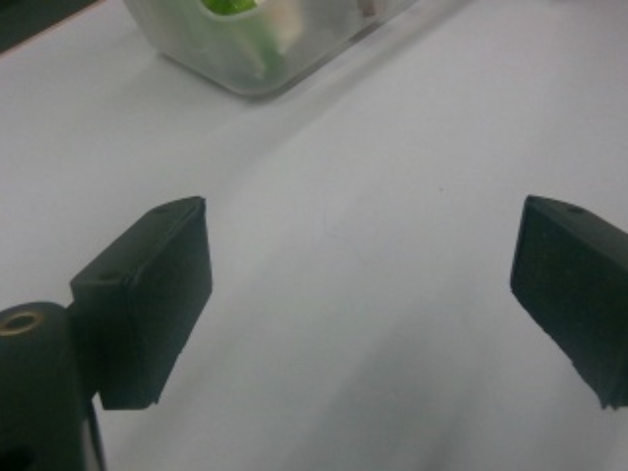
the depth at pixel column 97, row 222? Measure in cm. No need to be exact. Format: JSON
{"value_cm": 21}
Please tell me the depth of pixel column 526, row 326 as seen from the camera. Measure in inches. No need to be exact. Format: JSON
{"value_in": 5}
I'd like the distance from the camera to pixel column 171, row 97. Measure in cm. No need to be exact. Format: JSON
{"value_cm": 26}
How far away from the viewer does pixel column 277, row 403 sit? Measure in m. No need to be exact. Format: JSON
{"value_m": 0.14}
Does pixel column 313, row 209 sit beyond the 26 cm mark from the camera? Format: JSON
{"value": false}
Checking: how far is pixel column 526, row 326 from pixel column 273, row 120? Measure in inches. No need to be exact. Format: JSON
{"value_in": 6}
